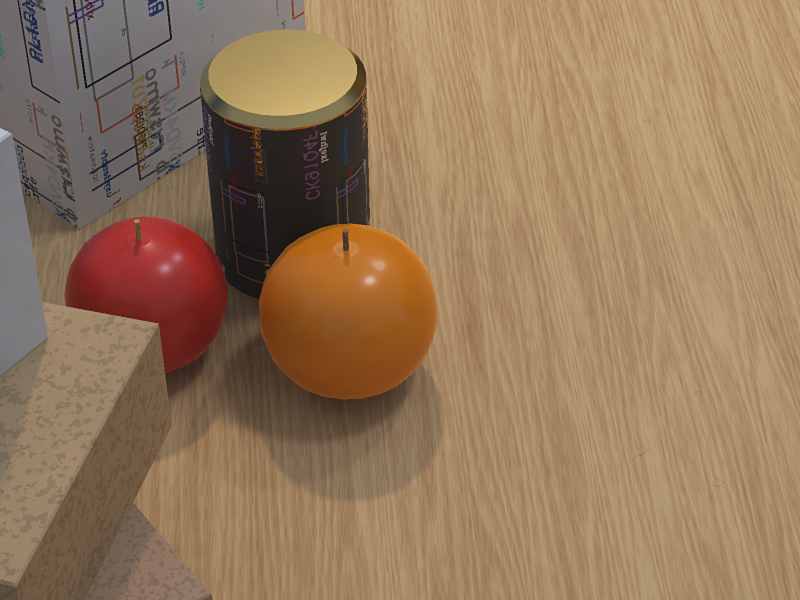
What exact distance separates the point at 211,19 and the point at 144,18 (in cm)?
4.6

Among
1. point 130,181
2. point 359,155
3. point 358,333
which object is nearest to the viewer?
point 358,333

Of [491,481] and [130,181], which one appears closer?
[491,481]

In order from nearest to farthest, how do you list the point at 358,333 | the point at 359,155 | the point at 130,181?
the point at 358,333 → the point at 359,155 → the point at 130,181

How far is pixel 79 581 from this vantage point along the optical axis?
0.699 metres

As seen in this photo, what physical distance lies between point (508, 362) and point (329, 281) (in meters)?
0.106

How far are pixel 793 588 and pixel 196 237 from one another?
0.975ft

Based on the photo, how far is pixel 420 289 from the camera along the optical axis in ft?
2.741

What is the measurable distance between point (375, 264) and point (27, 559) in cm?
23.5

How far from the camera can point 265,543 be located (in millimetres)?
804

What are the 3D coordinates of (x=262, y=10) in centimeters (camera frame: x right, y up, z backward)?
(-6.9, 14.6, -98.5)

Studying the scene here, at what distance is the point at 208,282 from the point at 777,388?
0.842ft

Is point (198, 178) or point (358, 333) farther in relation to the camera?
point (198, 178)

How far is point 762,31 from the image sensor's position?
1.078m

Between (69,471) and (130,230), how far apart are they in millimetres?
197

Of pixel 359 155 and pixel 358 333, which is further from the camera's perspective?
pixel 359 155

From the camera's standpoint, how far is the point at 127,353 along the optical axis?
0.722 m

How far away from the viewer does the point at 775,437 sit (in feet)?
2.778

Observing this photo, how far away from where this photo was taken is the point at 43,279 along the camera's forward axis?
929 millimetres

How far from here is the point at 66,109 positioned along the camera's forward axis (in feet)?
2.986

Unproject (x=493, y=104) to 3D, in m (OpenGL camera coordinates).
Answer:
(0.049, 0.103, -1.030)

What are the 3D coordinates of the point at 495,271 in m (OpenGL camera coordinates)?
(0.046, 0.014, -0.930)

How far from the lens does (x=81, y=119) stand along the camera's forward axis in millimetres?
921
